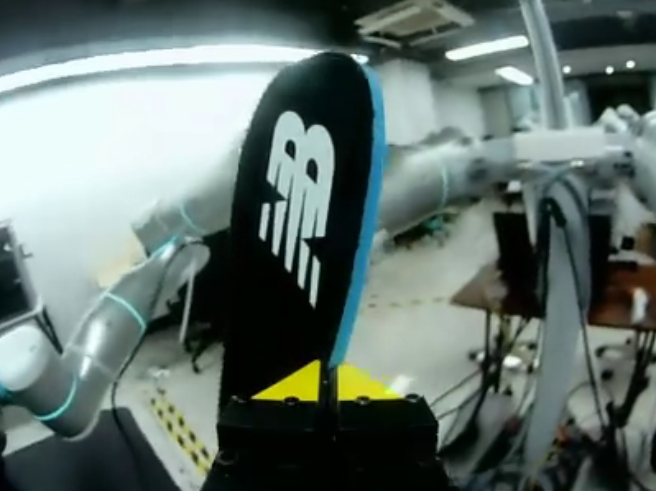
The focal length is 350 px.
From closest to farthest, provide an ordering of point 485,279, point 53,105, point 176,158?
point 485,279
point 53,105
point 176,158

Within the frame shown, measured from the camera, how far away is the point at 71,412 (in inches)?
11.89

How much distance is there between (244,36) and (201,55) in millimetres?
472

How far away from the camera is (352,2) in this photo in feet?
10.59

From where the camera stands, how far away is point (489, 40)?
3.59 metres

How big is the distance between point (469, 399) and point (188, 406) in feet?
5.34

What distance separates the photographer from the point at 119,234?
2624 millimetres

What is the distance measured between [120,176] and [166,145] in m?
0.53

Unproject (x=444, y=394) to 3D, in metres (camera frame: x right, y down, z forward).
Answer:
(0.604, 0.786, 1.623)

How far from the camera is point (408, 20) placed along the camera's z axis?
2.92 m

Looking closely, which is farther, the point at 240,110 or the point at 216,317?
the point at 240,110

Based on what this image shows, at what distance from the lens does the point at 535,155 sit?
0.49m

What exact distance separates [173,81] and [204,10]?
75.7 centimetres

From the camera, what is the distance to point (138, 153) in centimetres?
270.6

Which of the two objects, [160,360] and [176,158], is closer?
[160,360]

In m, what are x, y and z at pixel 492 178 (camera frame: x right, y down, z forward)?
(0.277, -0.112, 0.531)

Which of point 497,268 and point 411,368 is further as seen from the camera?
point 411,368

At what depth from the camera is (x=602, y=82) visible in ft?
13.02

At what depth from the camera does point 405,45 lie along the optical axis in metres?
3.65

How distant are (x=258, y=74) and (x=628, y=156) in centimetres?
376.9

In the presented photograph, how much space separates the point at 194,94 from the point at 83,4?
1.50 meters

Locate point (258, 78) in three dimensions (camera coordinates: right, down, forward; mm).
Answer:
(-771, -1847, 3468)

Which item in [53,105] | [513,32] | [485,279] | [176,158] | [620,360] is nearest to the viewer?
[485,279]
